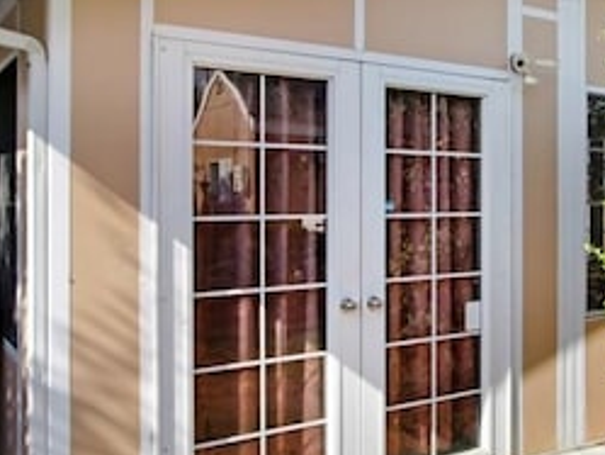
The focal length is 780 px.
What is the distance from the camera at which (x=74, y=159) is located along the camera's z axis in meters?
3.61

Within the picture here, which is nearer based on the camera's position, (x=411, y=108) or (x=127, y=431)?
(x=127, y=431)

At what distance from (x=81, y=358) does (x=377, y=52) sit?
2.20 metres

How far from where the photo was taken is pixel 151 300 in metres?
3.77

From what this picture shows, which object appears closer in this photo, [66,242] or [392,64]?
[66,242]

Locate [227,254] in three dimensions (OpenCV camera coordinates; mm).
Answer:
(-359, 130, 3981)

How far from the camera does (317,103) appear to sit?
4.17 m

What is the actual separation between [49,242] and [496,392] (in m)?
2.84

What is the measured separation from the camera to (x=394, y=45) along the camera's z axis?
14.4 ft

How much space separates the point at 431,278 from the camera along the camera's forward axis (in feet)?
15.2

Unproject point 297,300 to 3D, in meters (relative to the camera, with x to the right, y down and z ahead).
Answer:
(-0.01, 0.38, 4.16)

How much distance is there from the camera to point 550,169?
501 centimetres

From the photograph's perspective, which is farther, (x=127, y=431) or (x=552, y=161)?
(x=552, y=161)

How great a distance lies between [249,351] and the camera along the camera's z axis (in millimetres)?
4057

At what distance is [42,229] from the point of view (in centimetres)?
366

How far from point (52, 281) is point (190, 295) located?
620mm

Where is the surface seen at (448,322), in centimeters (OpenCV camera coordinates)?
(91, 58, 470)

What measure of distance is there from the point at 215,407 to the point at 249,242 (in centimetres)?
84

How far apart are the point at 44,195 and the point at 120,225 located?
34 cm

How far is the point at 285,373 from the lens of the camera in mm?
4158

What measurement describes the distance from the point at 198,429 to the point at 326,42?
2083mm
